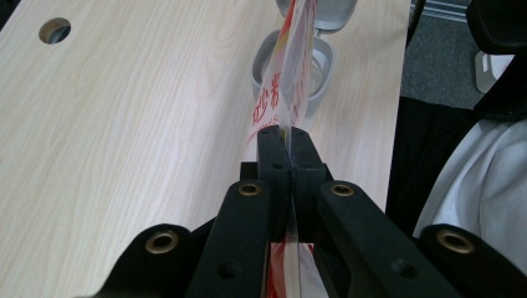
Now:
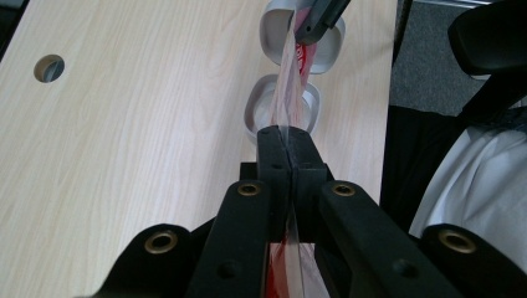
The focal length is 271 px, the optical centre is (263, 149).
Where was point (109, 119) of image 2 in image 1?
[111, 83]
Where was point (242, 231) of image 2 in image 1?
on the gripper
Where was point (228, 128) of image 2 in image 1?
[232, 98]
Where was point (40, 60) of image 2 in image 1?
[46, 22]
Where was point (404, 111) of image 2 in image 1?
[415, 102]
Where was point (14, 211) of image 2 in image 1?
[0, 168]
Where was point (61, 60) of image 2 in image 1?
[68, 24]
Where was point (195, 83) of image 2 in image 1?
[203, 53]
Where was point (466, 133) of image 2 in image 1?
[478, 126]
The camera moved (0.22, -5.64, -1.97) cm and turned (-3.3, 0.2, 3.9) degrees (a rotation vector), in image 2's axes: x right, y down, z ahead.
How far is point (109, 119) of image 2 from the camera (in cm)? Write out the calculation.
Match in image 1: (111, 83)
Lens distortion: small
Without the rotation = (111, 83) rotated by (3.3, -0.2, -3.9) degrees = (103, 77)
Disparity in y = 77 - 119 = -42 px
Pixels from centre = 77 - 149 = -72 px
Depth = (focal length * move down - pixels from centre * move ahead) / disparity = (271 * (-5.64) - (-72) * (-1.97)) / (-42) = (-1528.44 - 141.84) / (-42) = -1670.28 / (-42) = 39.8 cm
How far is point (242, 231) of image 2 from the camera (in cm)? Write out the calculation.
Match in image 1: it moves with the camera, so can't triangulate
Depth ~ 6.1 cm
